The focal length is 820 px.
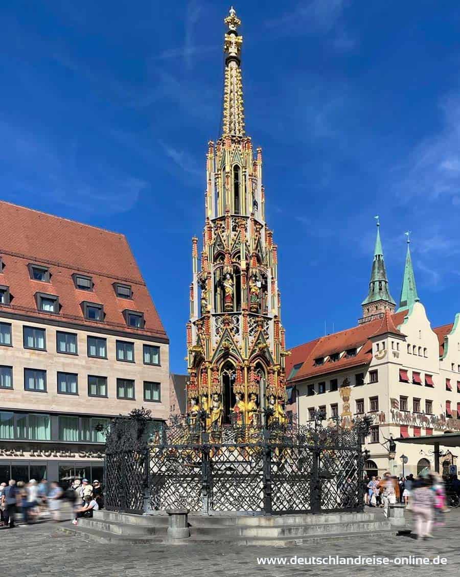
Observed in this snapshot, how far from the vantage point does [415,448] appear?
59.9 m

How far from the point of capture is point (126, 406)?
51375 millimetres

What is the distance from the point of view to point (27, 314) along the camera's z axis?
48031 millimetres

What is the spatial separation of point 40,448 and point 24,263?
11647mm

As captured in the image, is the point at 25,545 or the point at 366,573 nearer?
the point at 366,573

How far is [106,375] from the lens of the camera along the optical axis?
167ft

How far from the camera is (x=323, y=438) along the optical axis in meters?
21.8

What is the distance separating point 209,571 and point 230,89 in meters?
22.8

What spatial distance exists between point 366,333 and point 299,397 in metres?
8.37

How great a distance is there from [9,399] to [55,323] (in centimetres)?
562

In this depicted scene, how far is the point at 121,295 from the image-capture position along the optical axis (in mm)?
55031

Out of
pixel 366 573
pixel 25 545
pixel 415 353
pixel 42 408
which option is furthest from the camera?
pixel 415 353

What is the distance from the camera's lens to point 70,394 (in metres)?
48.8

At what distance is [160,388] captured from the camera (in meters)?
53.8

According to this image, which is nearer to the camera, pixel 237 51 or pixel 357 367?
pixel 237 51

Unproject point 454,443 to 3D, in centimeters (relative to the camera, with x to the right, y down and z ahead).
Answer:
(1125, 778, 4097)

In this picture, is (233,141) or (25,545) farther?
(233,141)

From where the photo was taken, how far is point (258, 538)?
18703 mm

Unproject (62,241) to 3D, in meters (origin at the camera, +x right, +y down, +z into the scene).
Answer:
(-11.28, -3.17, 55.12)

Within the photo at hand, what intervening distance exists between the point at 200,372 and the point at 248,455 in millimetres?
9461

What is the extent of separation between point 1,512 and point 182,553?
40.3ft

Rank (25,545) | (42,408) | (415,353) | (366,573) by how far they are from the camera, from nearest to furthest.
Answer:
(366,573)
(25,545)
(42,408)
(415,353)

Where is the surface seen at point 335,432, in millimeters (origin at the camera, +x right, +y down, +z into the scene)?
(2862, 3927, 22281)
